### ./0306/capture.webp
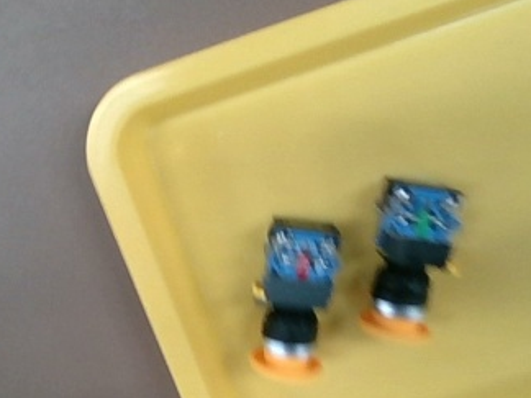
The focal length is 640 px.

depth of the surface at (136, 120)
It's 307 millimeters away.
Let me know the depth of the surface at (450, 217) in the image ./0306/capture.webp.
Estimated at 312 millimeters.
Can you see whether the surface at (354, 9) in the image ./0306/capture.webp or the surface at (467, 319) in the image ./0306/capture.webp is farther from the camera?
The surface at (467, 319) in the image ./0306/capture.webp is the farther one.
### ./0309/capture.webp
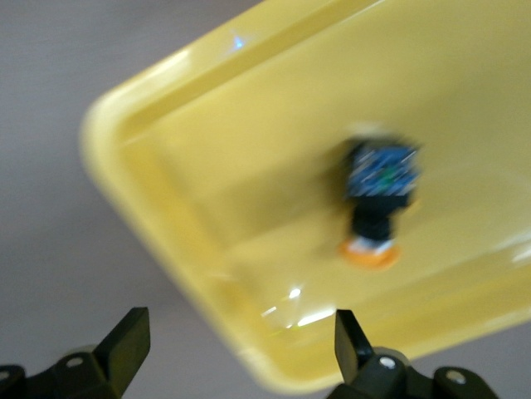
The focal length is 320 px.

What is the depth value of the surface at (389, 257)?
Looks like 214 millimeters.
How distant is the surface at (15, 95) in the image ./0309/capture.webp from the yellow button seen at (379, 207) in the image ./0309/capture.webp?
About 225 millimeters.
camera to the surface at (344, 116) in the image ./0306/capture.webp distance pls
About 327 millimeters from the camera.
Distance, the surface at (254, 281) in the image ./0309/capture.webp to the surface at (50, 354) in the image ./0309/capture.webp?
Roughly 196 millimeters in a straight line.
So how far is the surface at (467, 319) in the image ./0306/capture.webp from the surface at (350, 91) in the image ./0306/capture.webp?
Close to 141 millimeters.
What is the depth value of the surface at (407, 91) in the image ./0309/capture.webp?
It's roughly 193 millimeters from the lens.
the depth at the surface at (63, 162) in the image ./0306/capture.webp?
It's roughly 330 millimeters from the lens.
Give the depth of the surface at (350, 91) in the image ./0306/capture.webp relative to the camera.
The surface at (350, 91) in the image ./0306/capture.webp sits about 325 millimeters away.
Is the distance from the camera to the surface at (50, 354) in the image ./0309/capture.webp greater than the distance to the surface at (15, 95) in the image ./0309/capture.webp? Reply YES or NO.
YES
